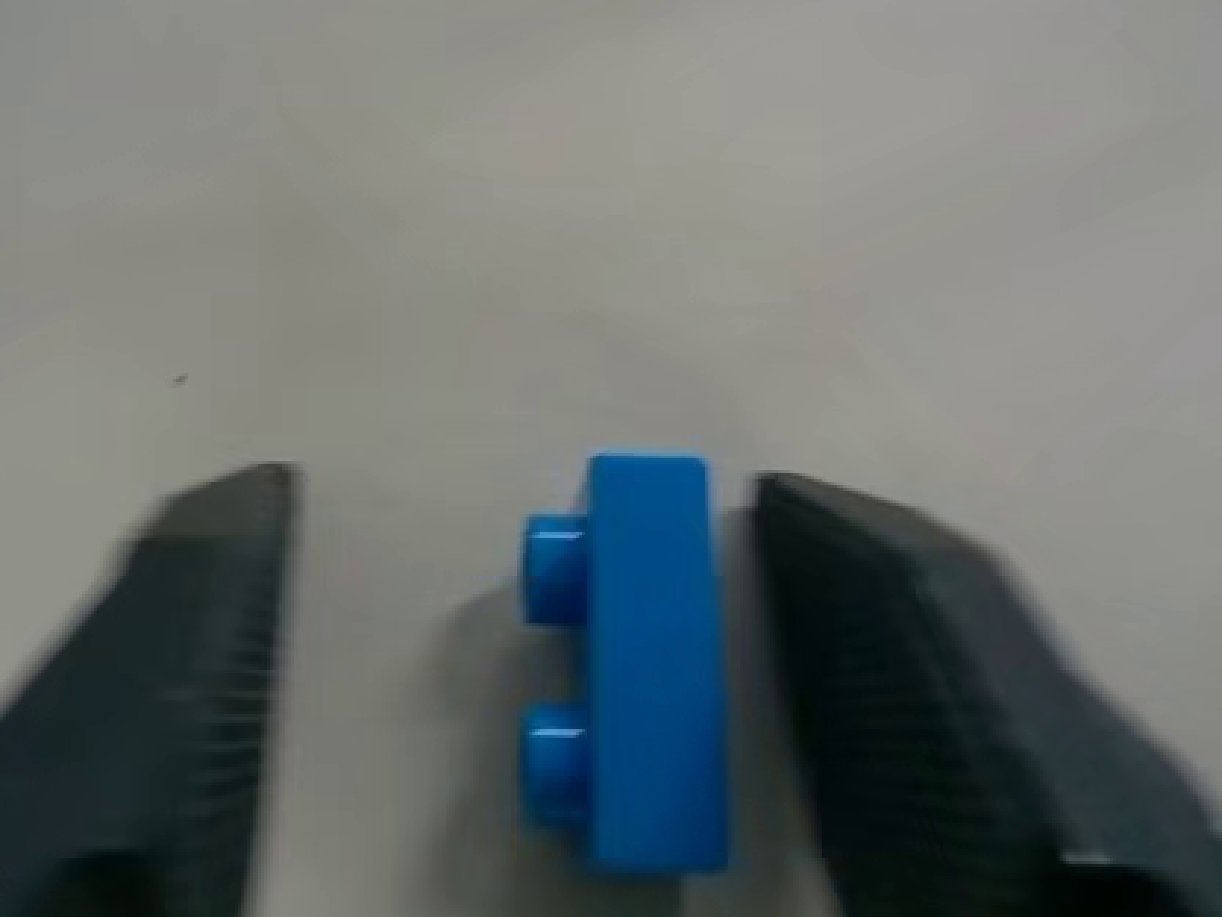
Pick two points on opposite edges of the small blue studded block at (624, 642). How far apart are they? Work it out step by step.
Actual size ≈ 3.4 cm
Edge pixels: (624, 454), (624, 874)
Apparent size = 874 − 454 = 420 px
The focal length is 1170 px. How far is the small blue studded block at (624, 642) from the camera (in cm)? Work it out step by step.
Distance = focal length × actual size ÷ apparent size = 1170 × 3.4 ÷ 420 = 9.5 cm
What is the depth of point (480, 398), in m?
0.114
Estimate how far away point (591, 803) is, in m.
0.087
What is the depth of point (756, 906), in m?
0.091
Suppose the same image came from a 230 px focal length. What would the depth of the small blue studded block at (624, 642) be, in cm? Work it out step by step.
Distance = focal length × actual size ÷ apparent size = 230 × 3.4 ÷ 420 = 1.9 cm
